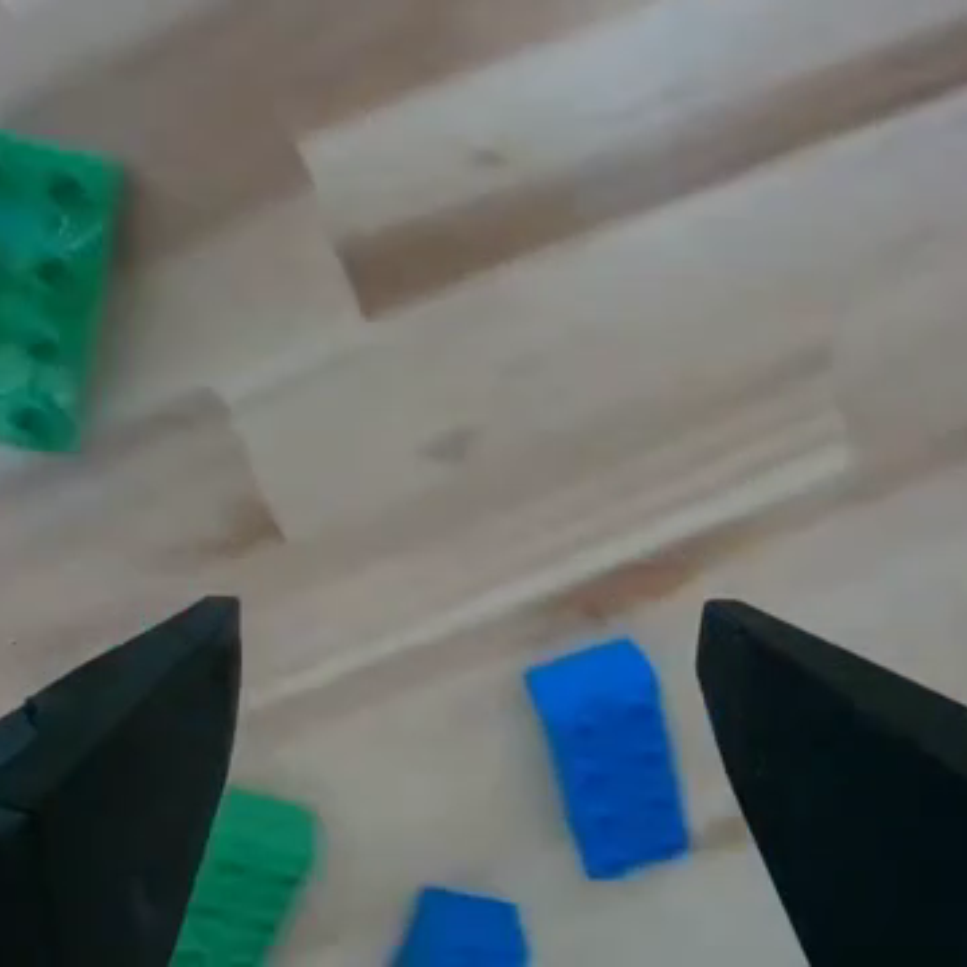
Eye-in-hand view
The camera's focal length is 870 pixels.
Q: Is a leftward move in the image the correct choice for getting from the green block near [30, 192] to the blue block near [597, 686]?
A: no
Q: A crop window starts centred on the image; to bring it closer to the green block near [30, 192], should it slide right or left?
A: left
